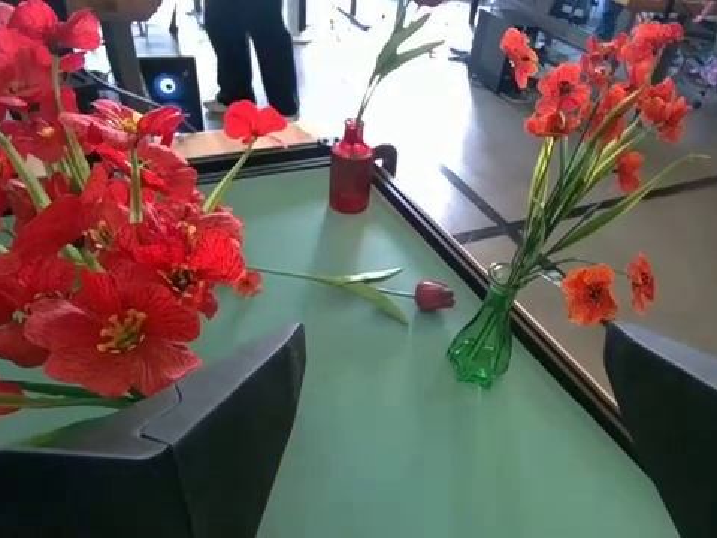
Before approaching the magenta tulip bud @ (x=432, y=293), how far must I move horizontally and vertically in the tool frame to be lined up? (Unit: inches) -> Right: 0.1 in, down: 6.6 in
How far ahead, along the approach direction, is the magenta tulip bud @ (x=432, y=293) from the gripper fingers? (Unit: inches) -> 16.1 in
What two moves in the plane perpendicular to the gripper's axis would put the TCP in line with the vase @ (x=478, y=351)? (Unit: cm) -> Right: 4.6 cm, down: 19.5 cm
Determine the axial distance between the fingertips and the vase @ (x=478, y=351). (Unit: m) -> 0.326 m
